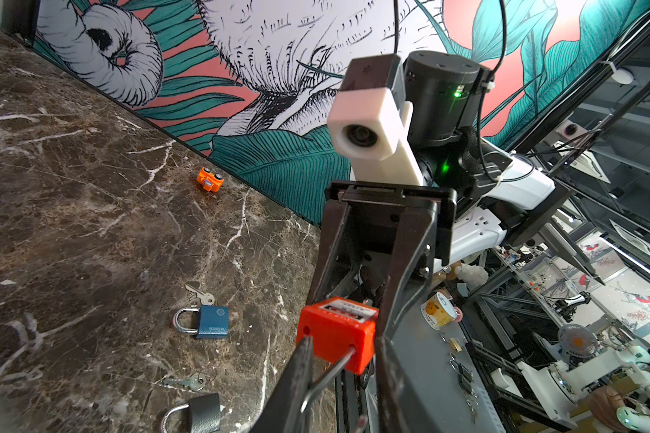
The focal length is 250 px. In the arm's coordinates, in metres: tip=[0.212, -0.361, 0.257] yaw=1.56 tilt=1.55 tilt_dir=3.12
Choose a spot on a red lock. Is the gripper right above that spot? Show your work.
Red lock: pixel (338, 321)
Spot straight below the gripper: below the image
Gap right in the image ≈ 0.010 m
Gap up in the image ≈ 0.028 m
Image right, in the arm's axes = (cos(yaw), sin(yaw)) = (cos(1.56), sin(1.56)) = (0.011, 1.000)
Image up, in the arm's axes = (-sin(yaw), cos(yaw)) = (-1.000, 0.011)
Move = gap right × image right + gap up × image up = 0.010 × (0.011, 1.000) + 0.028 × (-1.000, 0.011) = (-0.028, 0.010) m
Goal = tip + move = (0.212, -0.361) + (-0.028, 0.010) = (0.184, -0.351) m
Length of the move = √((-0.028)² + 0.010²) = 0.030 m
Lined up (within 0.02 m)? 0.030 ≥ 0.02, so no
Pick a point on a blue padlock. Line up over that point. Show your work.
Blue padlock: pixel (212, 315)
Spot straight below the gripper: below the image
Gap right in the image ≈ -0.032 m
Gap up in the image ≈ 0.159 m
Image right, in the arm's axes = (cos(yaw), sin(yaw)) = (cos(1.56), sin(1.56)) = (0.011, 1.000)
Image up, in the arm's axes = (-sin(yaw), cos(yaw)) = (-1.000, 0.011)
Move = gap right × image right + gap up × image up = -0.032 × (0.011, 1.000) + 0.159 × (-1.000, 0.011) = (-0.159, -0.030) m
Goal = tip + move = (0.212, -0.361) + (-0.159, -0.030) = (0.053, -0.391) m
Length of the move = √((-0.159)² + (-0.030)²) = 0.162 m
Lined up already (within 0.02 m)? 0.162 ≥ 0.02, so no
